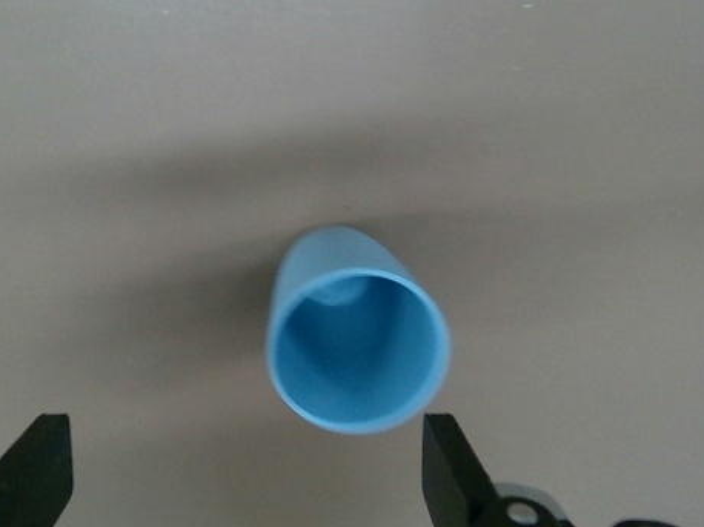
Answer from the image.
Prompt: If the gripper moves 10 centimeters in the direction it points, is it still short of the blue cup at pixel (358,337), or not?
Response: yes

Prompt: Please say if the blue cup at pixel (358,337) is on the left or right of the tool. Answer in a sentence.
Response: From the hand's current position, the blue cup at pixel (358,337) is to the right.

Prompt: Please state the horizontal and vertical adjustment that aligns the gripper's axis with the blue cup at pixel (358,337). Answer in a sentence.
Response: In the gripper frame, pointing the fingers straight at the blue cup at pixel (358,337) calls for a shift of 5.1 centimeters right and 3.0 centimeters down.

